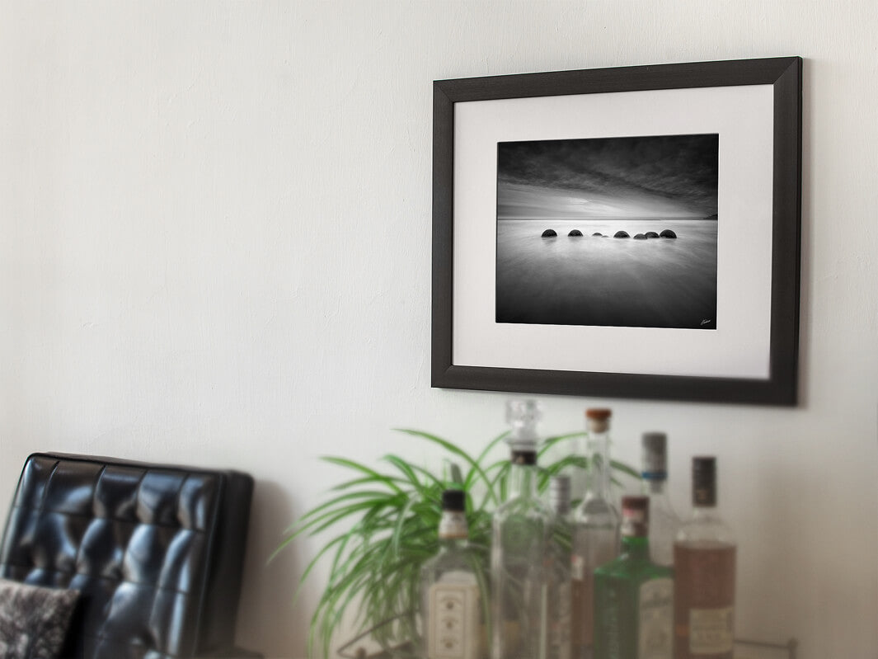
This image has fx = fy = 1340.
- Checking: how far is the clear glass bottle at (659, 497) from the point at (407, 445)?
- 45 centimetres
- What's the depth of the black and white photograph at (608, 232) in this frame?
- 186 centimetres
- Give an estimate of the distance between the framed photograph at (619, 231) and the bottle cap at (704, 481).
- 40 centimetres
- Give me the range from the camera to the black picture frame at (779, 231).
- 178 centimetres
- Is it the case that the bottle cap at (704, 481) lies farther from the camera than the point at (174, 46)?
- no
